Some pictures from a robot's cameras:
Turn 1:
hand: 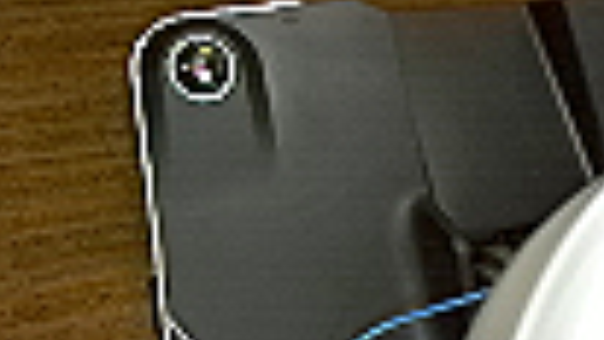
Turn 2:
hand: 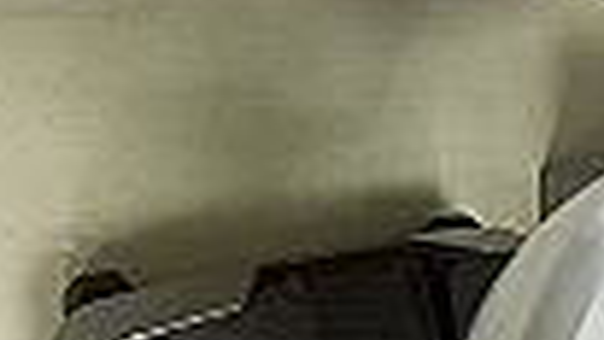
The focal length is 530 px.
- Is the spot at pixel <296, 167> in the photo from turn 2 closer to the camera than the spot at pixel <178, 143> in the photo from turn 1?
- No.
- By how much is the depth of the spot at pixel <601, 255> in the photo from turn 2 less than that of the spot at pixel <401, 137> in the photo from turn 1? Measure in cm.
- 25.8 cm.
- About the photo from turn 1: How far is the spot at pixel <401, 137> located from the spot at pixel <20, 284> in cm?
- 39.4 cm.
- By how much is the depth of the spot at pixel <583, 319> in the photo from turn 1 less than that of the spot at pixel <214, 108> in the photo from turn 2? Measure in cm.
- 69.8 cm.
